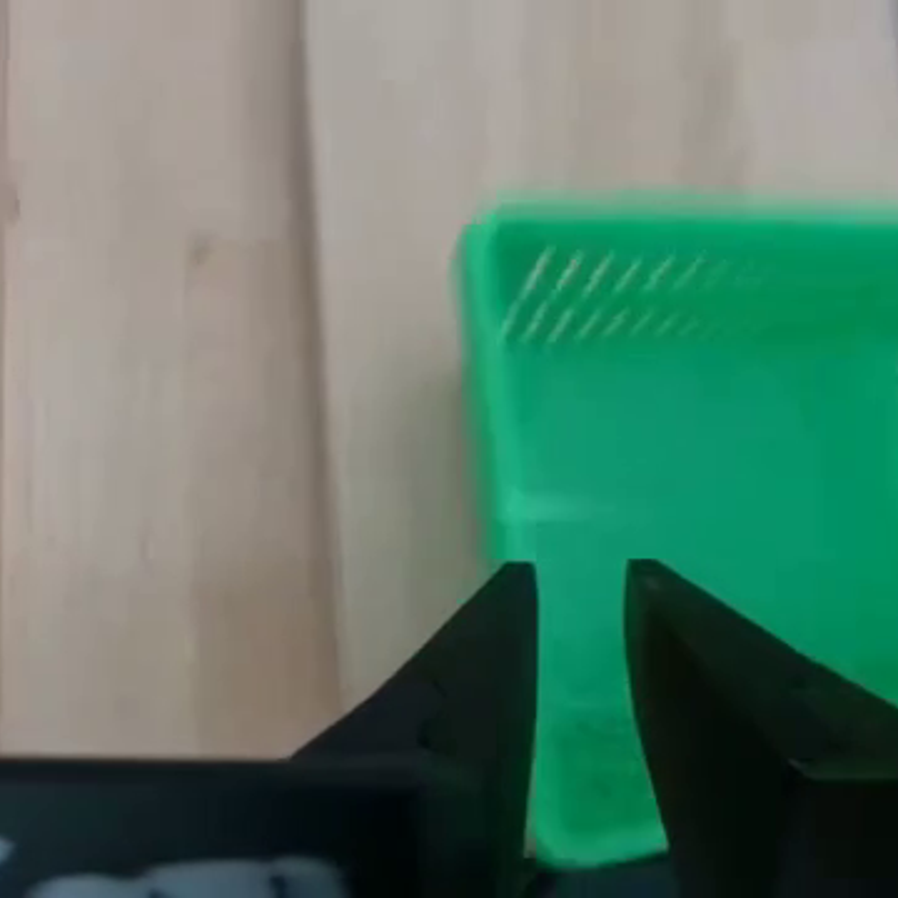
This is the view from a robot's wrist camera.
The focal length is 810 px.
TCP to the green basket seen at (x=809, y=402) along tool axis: 11 cm
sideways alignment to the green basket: right: 7 cm
